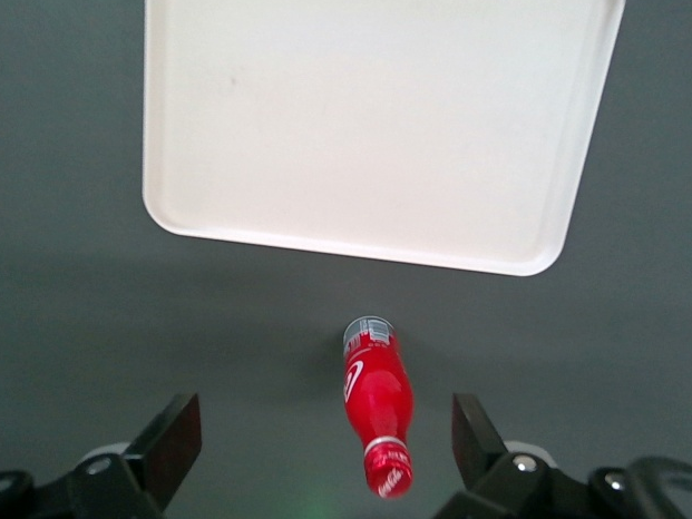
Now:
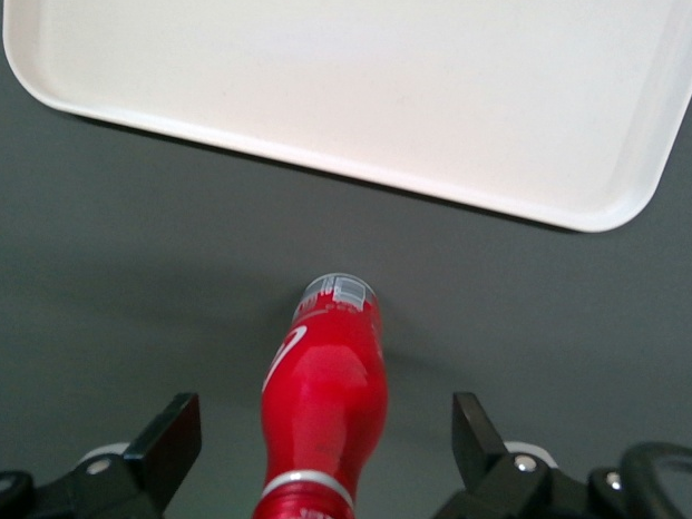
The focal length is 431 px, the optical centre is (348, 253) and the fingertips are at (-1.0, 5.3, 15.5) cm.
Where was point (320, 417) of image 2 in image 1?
[382, 412]
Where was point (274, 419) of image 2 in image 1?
[358, 417]
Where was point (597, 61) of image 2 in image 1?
[519, 171]
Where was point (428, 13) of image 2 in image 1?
[411, 152]
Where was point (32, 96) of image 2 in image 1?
[160, 226]
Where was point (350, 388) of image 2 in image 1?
[393, 393]
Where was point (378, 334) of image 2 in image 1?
[400, 357]
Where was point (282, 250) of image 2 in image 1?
[329, 305]
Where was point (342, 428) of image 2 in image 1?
[394, 416]
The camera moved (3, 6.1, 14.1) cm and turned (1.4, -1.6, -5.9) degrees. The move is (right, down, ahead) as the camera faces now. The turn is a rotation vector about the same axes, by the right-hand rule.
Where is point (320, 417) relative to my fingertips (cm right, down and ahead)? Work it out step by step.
In image 1: (382, 412)
Lens distortion: small
With the camera's turn undone = (382, 412) rotated by (-1.4, 1.6, 5.9) degrees = (377, 428)
Disparity in x = 377 - 320 = 57 px
Pixels from centre = 377 - 348 = 29 px
Depth = (focal length * move right - pixels from centre * move ahead) / disparity = (431 * 3 - 29 * 14.1) / 57 = (1293 - 408.9) / 57 = 884.1 / 57 = 15.5 cm
Right of the camera = (x - centre x) * depth / focal length = (320 - 348) * 15.5 / 431 = -1.0 cm
Down from the camera = (y - centre y) * depth / focal length = (417 - 253) * 15.5 / 431 = 5.9 cm
From the fingertips = (right, down, depth) - fingertips = (-1.0, 5.9, 15.5) - (-1.0, 5.3, 15.5) = (0.0, 0.6, 0.0) cm
If I closed now, would that point be between the fingertips? yes
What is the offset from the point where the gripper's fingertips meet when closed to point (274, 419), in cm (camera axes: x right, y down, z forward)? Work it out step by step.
In image 1: (358, 417)
Lens distortion: small
With the camera's turn undone = (358, 417) rotated by (-1.4, 1.6, 5.9) degrees = (353, 430)
Disparity in x = 353 - 274 = 79 px
Pixels from centre = 353 - 348 = 5 px
Depth = (focal length * move right - pixels from centre * move ahead) / disparity = (431 * 3 - 5 * 14.1) / 79 = (1293 - 70.5) / 79 = 1222.5 / 79 = 15.5 cm
Right of the camera = (x - centre x) * depth / focal length = (274 - 348) * 15.5 / 431 = -2.7 cm
Down from the camera = (y - centre y) * depth / focal length = (419 - 253) * 15.5 / 431 = 6.0 cm
From the fingertips = (right, down, depth) - fingertips = (-2.7, 6.0, 15.5) - (-1.0, 5.3, 15.5) = (-1.7, 0.7, 0.0) cm
If I closed now, would that point be between the fingertips? yes
